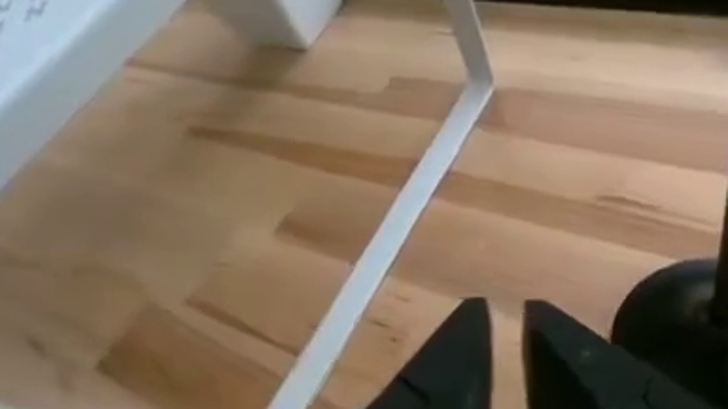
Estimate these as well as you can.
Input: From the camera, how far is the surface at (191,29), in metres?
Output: 0.486
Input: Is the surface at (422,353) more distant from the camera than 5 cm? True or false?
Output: true
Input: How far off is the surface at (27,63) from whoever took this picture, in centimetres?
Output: 14.8
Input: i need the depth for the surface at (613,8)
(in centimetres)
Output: 32.4
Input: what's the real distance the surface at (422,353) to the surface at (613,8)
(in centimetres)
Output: 30.3
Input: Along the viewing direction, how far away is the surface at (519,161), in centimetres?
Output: 28.5
